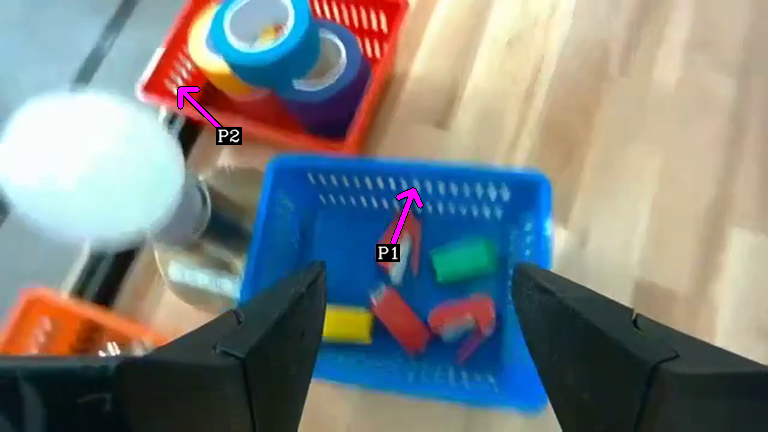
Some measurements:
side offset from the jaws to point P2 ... 6.0 inches left
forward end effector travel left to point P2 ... 7.3 inches
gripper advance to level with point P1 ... 4.8 inches
